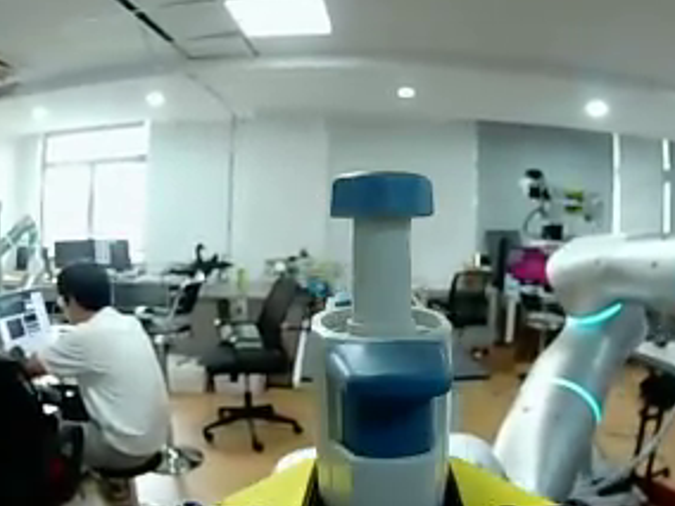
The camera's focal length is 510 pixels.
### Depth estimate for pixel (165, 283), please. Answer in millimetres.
4467

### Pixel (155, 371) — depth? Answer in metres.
1.830

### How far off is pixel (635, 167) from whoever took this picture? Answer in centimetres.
515.0

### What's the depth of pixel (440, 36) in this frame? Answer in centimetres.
322.4

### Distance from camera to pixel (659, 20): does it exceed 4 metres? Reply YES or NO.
NO

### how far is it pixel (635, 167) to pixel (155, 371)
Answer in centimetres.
555.5

